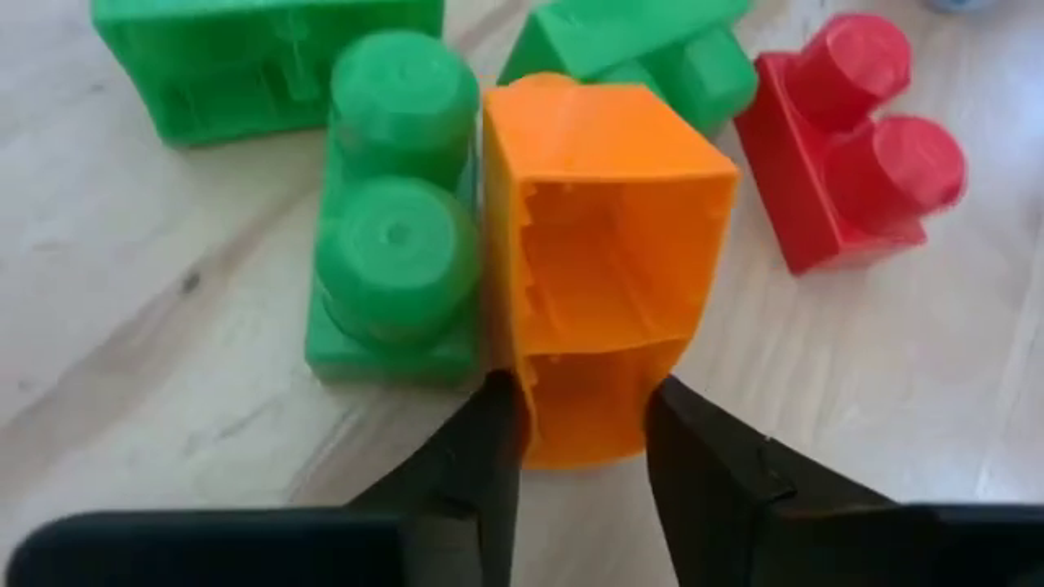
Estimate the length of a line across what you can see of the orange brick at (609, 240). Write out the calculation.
Actual span ~ 6.9 cm
Opposite edges: (608, 462), (611, 86)
Span in the image = sqrt((611 - 608)**2 + (462 - 86)**2) = 376 px
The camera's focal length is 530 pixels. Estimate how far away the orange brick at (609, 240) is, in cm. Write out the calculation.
Depth = focal length * actual span / span in the image = 530 * 6.9 / 376 = 9.7 cm
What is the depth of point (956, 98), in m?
0.16
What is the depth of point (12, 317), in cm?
9.7
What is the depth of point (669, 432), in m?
0.09
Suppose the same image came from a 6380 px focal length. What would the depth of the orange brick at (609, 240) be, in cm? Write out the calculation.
Depth = focal length * actual span / span in the image = 6380 * 6.9 / 376 = 117.1 cm
